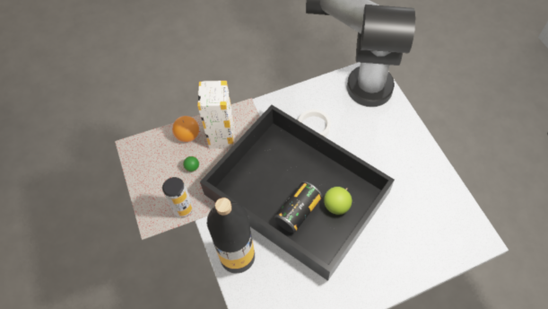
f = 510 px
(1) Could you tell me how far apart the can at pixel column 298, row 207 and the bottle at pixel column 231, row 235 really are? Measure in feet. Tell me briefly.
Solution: It's about 0.9 feet.
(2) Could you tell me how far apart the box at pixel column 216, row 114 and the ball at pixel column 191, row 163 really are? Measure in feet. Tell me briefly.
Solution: It's about 0.5 feet.
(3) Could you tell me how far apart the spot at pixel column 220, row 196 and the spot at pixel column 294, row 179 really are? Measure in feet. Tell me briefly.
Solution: It's about 0.7 feet.
